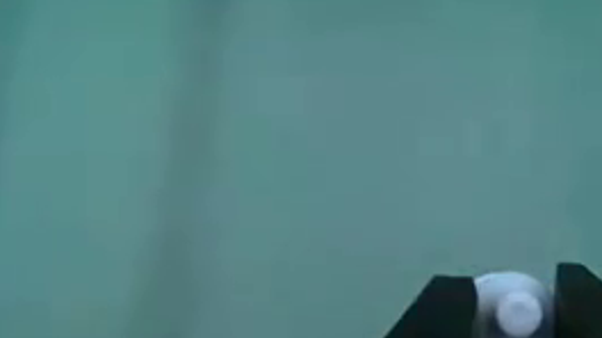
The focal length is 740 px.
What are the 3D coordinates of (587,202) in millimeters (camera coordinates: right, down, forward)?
(68, 8, 167)

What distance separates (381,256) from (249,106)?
0.049 m

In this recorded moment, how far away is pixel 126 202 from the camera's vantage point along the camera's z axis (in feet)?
0.589

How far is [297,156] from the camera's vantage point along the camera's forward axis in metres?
0.178

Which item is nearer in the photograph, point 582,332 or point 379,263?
point 582,332

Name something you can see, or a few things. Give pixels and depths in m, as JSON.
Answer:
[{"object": "food coloring bottle", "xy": [509, 323], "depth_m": 0.096}]

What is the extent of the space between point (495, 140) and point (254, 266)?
64 millimetres

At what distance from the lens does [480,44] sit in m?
0.183

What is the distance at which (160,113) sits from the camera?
0.609ft

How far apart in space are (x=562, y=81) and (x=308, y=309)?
0.083 meters

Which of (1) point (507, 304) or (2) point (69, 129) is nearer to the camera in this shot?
(1) point (507, 304)

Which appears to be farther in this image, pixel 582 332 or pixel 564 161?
pixel 564 161

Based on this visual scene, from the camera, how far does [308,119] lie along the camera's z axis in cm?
18.1

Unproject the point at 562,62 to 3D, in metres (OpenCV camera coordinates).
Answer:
(0.066, -0.027, 0.179)

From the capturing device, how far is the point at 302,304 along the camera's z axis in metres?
0.167

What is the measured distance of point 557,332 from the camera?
9.0 centimetres

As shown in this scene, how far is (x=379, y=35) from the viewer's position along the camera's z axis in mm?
187

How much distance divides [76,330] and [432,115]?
0.093 meters
